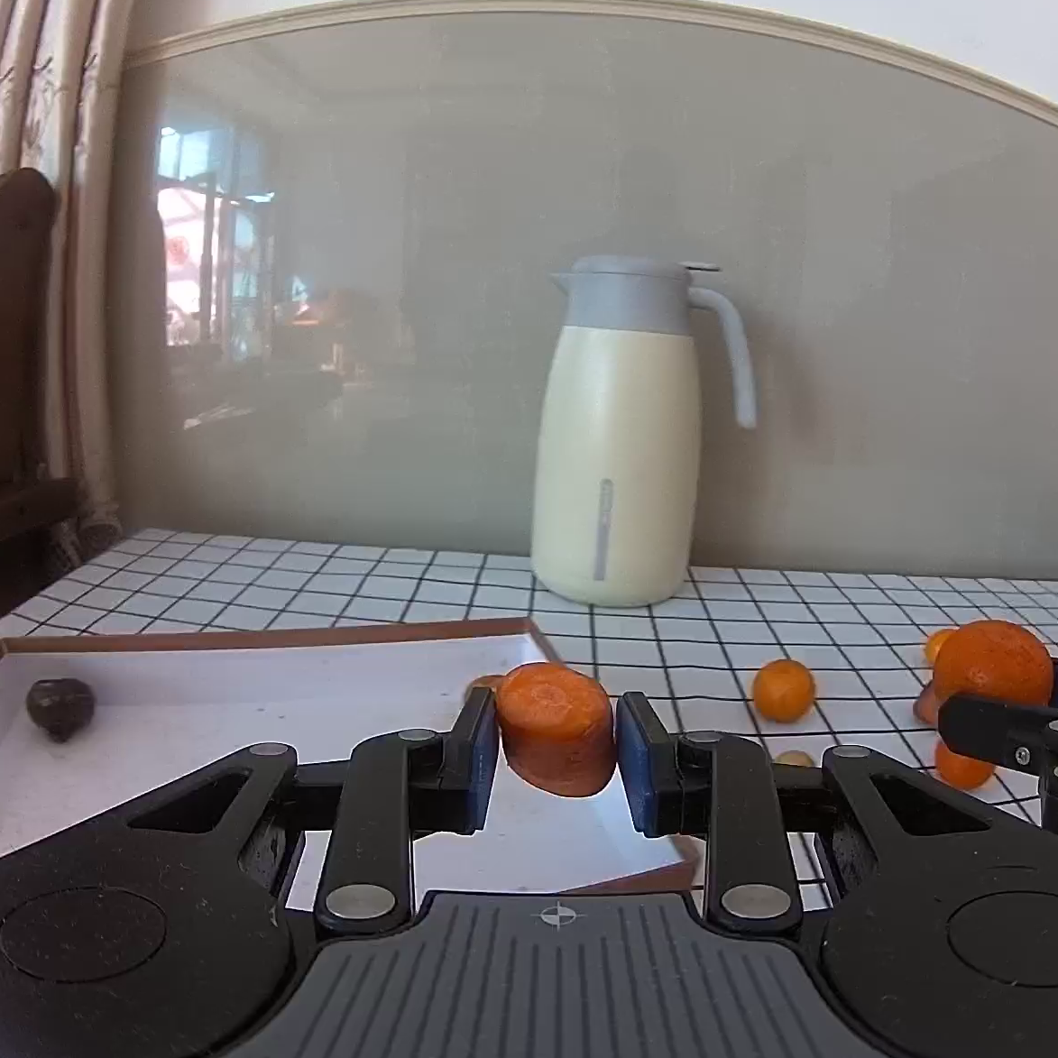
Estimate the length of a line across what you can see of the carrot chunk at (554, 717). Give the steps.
Real span: about 2.9 cm
Endpoints: (550, 662), (561, 795)
Span in pixels = sqrt((561 - 550)^2 + (795 - 662)^2) = 133 px
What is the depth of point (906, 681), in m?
0.432
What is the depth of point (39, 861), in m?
0.054
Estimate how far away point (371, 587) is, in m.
0.540
